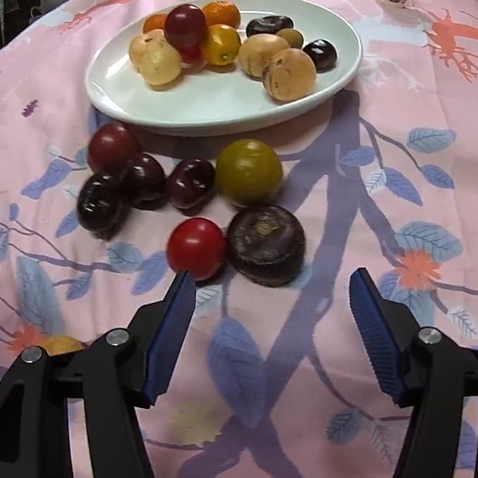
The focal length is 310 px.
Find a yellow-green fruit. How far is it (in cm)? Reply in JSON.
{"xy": [248, 167], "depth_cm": 16.7}
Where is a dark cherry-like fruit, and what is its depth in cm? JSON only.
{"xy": [192, 181], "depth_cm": 17.6}
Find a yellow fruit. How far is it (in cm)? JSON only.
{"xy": [220, 47], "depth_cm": 24.9}
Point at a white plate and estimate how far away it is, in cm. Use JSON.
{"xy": [208, 102], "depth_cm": 24.2}
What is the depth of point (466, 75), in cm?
27.9
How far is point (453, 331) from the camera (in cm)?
13.6
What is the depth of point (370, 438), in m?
0.108
